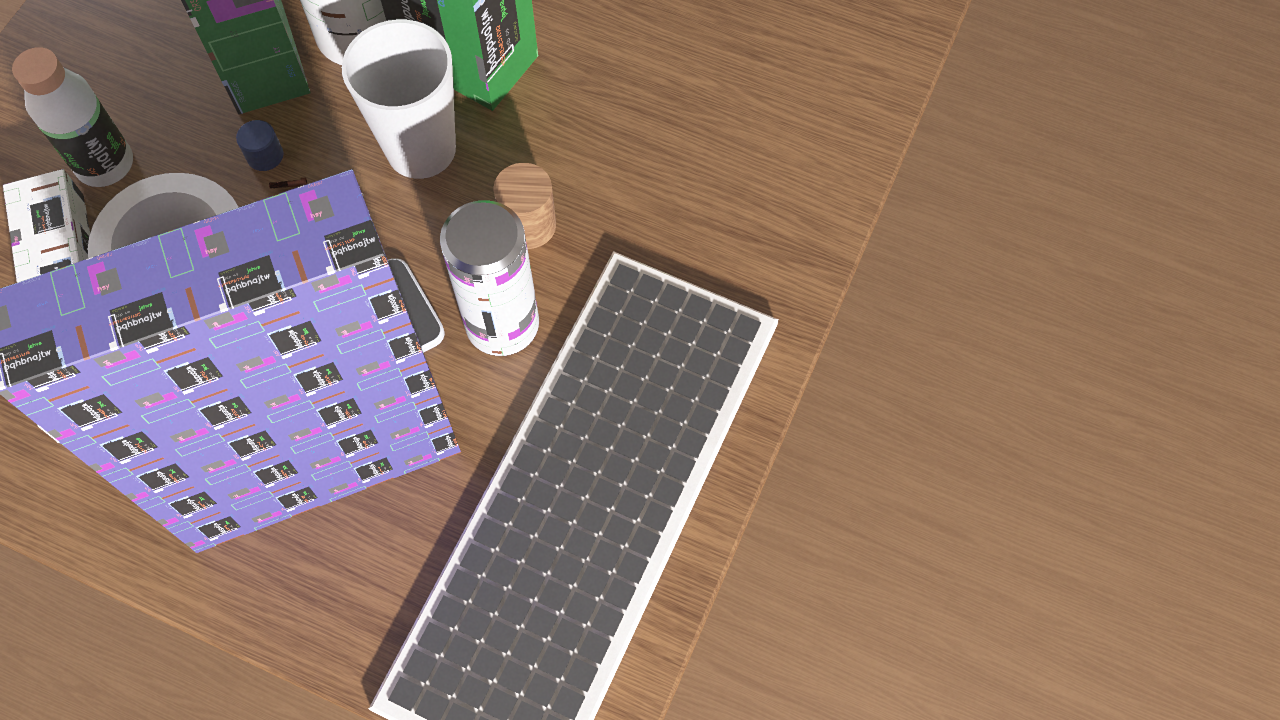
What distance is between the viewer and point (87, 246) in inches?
36.43

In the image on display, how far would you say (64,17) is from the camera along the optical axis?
40.26 inches

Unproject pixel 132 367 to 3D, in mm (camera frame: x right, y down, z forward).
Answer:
(-244, 4, 610)

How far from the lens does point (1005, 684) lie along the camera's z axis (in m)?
1.66

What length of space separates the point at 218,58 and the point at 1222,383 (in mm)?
1484

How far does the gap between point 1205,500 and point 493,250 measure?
4.382 feet

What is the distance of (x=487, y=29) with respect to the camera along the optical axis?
908mm

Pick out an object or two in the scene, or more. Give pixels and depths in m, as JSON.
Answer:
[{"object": "cup", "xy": [402, 79], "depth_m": 0.938}, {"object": "can", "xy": [491, 276], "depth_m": 0.789}]

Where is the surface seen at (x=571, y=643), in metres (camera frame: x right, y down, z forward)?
(-0.044, 0.180, 0.807)

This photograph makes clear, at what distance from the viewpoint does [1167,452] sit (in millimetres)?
1789

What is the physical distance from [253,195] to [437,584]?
340 millimetres

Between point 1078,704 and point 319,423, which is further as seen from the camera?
point 1078,704

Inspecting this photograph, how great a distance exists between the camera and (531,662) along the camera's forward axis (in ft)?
2.63

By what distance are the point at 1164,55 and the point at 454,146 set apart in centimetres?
151.6

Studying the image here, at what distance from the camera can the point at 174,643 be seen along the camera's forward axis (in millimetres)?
1680

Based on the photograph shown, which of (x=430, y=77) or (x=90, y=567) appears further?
(x=430, y=77)

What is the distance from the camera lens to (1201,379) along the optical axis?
183.3 cm

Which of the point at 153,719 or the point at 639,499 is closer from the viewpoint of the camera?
the point at 639,499
